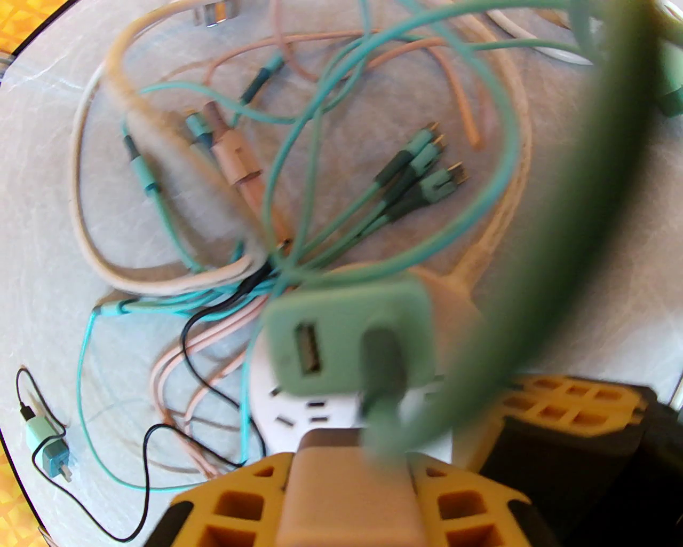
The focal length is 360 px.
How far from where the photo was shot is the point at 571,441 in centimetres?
6.1

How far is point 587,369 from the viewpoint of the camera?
0.451 ft

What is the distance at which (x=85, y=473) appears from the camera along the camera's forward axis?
0.212 m

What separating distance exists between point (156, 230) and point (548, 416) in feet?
0.628

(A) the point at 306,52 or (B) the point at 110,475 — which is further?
(B) the point at 110,475

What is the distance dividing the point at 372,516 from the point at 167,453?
7.32 inches

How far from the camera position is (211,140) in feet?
0.505

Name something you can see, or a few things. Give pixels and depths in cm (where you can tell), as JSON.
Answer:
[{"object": "beige plug", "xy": [346, 508], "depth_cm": 5.5}, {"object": "small green adapter", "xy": [47, 448]}]

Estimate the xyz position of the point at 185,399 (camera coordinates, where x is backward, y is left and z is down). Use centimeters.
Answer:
(-17.7, 8.6, 6.3)

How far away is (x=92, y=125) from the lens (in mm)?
177

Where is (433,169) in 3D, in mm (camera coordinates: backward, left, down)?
(-144, -39, -50)

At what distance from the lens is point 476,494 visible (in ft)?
0.205

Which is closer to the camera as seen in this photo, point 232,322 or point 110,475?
point 232,322

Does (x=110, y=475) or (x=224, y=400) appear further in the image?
(x=110, y=475)

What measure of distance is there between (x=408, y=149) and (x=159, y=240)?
0.434 feet

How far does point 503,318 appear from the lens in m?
0.144

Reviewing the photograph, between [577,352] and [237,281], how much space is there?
161 millimetres

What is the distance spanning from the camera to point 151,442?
0.187m
